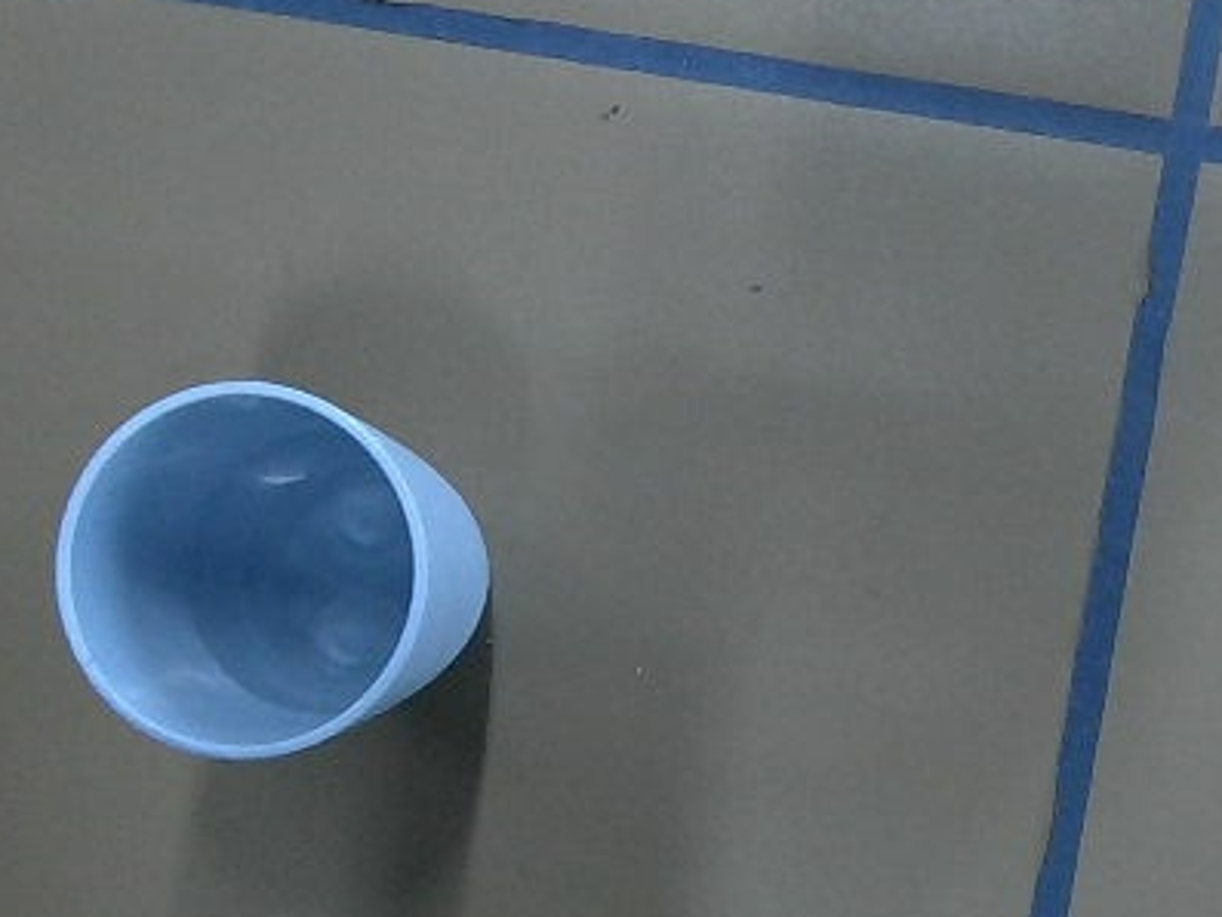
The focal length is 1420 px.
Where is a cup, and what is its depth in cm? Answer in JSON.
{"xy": [247, 580], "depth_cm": 37.0}
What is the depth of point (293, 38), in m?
0.405
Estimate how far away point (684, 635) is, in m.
0.394
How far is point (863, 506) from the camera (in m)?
0.393
